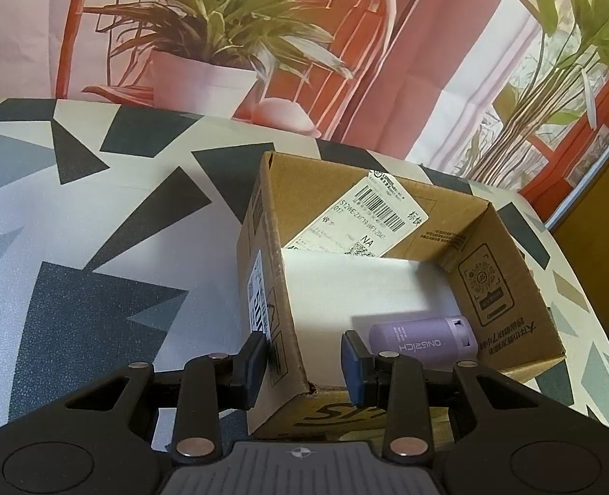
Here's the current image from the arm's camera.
Input: Find a purple cylinder and give the pixel.
Output: x=421, y=343
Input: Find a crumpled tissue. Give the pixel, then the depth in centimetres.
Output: not visible
Input: camera to the open cardboard box seen at x=498, y=285 distance pls
Roughly is fine.
Output: about 27 cm
Input: distance between the point at x=203, y=233 and the point at x=509, y=63? Roughly is fine.
Output: about 49 cm
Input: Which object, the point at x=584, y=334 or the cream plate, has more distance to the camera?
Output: can't see any cream plate
Input: Work out which of the point at x=112, y=258 and the point at x=41, y=19 is closer to the camera.
Output: the point at x=112, y=258
